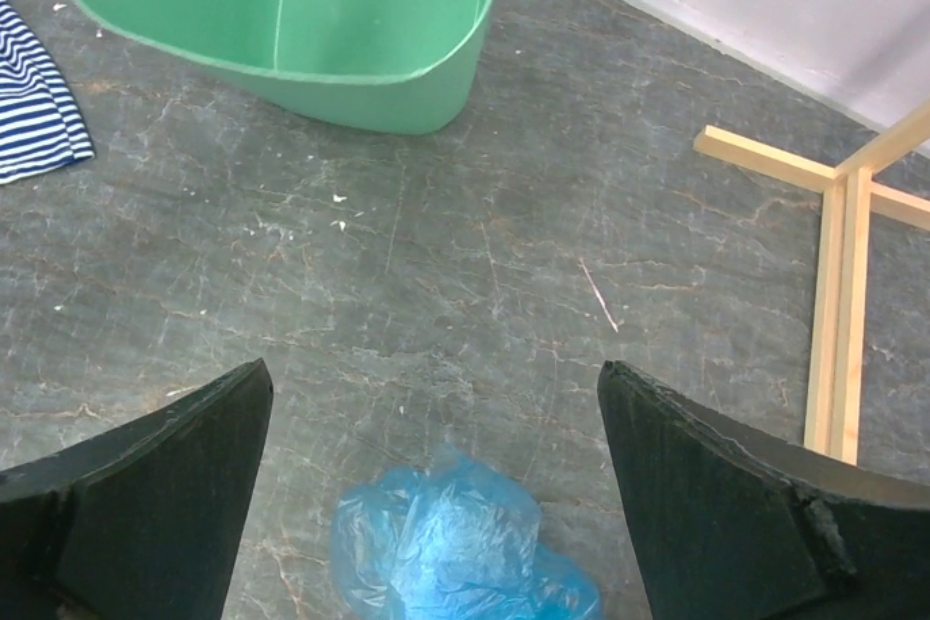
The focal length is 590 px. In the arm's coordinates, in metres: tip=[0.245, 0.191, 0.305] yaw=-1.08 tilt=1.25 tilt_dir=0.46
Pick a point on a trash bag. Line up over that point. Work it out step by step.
Trash bag: pixel (444, 566)
Where the gripper would land: (396, 472)
Error right in the image ≈ 0.020 m
Error up in the image ≈ -0.055 m
Image right, in the arm's axes = (cos(yaw), sin(yaw)) = (cos(-1.08), sin(-1.08)) = (0.471, -0.882)
Image up, in the arm's axes = (-sin(yaw), cos(yaw)) = (0.882, 0.471)
Move = error right · image right + error up · image up = 0.020 · (0.471, -0.882) + (-0.055) · (0.882, 0.471) = (-0.039, -0.044) m
Goal = tip + move = (0.245, 0.191) + (-0.039, -0.044) = (0.206, 0.147) m
Length of the move = √((-0.039)² + (-0.044)²) = 0.059 m
Lined up to begin with (within 0.02 m)? 0.059 ≥ 0.02, so no
